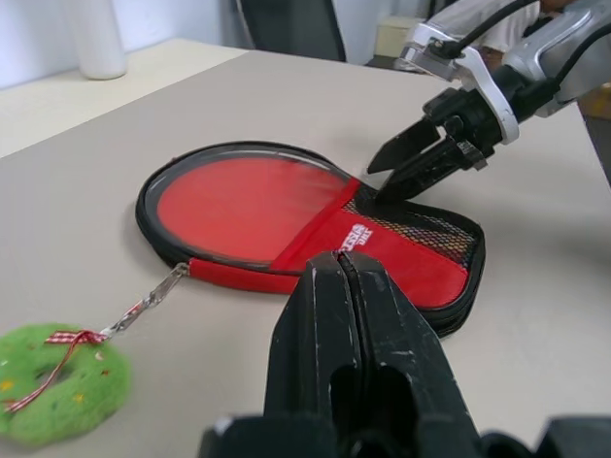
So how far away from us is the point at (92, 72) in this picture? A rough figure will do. Around 0.59 m.
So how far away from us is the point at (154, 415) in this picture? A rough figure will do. Around 0.19 m.
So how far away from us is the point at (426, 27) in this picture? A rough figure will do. Around 0.27 m.
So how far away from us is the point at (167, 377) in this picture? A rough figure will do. Around 0.20 m.
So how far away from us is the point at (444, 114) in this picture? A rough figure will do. Around 0.28 m.
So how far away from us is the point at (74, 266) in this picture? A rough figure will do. Around 0.27 m.
